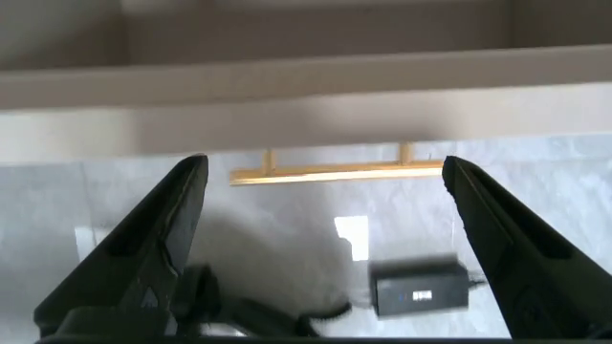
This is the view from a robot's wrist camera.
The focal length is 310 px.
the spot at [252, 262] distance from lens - 726 mm
